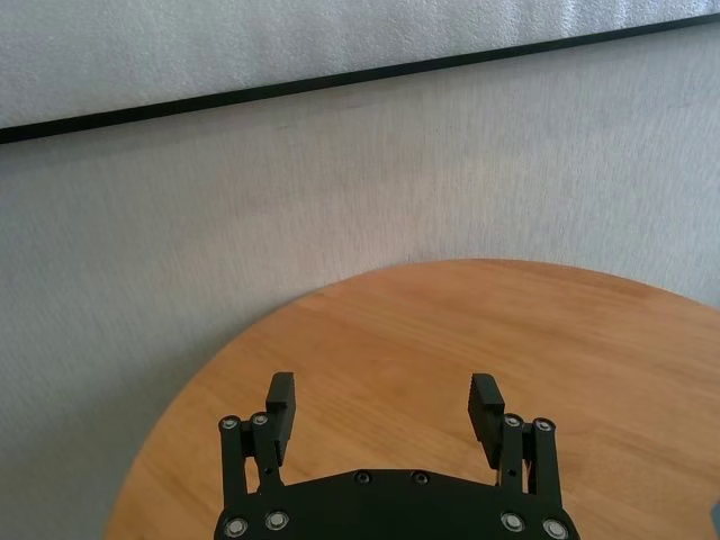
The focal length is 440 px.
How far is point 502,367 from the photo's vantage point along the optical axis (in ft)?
1.351

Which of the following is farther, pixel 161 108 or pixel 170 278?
pixel 170 278

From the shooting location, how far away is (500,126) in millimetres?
575

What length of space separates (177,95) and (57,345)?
0.292 m

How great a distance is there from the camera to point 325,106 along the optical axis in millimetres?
470

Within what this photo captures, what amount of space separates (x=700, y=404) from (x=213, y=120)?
49.4cm

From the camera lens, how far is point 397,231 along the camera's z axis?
0.581 meters

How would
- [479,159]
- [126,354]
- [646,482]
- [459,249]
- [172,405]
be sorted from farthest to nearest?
1. [459,249]
2. [479,159]
3. [126,354]
4. [172,405]
5. [646,482]

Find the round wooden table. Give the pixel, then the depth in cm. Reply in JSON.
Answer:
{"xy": [585, 339], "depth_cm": 43.1}

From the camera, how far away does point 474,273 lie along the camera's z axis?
556mm

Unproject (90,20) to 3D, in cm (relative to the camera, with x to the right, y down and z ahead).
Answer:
(-20.3, -19.5, 33.6)

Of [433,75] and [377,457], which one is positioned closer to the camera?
[377,457]

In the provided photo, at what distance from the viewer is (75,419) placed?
0.504 meters

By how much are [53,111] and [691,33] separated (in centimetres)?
82.2

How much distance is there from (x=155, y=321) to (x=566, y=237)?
2.064ft

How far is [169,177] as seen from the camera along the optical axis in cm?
43.6

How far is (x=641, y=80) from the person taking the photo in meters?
0.644

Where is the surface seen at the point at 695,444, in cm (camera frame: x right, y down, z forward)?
(25.1, 12.5, 32.2)
